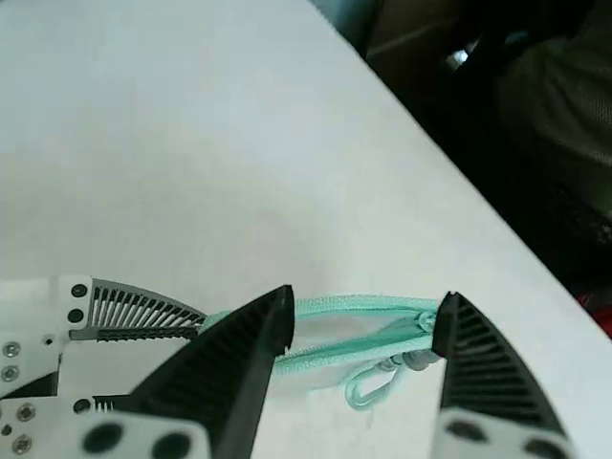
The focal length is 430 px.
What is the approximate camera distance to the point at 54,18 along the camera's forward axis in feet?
1.368

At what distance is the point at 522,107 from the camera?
61.4cm

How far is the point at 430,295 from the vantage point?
43.2cm

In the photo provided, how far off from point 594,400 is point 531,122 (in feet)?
1.188

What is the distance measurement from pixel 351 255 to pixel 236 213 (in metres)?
0.118

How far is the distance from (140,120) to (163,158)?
1.73 inches

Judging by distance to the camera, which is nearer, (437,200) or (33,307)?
(33,307)

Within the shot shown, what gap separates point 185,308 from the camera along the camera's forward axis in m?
0.203

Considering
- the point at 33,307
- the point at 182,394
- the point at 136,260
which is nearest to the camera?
the point at 182,394

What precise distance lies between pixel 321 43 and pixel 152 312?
410mm

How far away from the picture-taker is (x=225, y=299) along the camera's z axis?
0.371m

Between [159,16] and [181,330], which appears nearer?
[181,330]

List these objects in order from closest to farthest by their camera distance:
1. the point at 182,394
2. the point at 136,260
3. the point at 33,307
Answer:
the point at 182,394, the point at 33,307, the point at 136,260

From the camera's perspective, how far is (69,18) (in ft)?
1.384

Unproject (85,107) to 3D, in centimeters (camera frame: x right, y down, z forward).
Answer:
(-20.9, -11.2, 39.6)

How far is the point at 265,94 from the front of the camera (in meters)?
0.460

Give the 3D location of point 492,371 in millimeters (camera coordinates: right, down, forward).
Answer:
(36, 29, 88)

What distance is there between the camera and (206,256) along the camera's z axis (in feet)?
1.247

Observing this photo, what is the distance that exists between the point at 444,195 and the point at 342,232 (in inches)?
5.30

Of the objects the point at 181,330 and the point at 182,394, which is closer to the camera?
the point at 182,394

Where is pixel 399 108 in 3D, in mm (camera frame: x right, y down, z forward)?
(99, -142, 505)

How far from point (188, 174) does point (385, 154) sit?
0.212 metres

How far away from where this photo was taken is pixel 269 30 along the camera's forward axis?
0.492 m
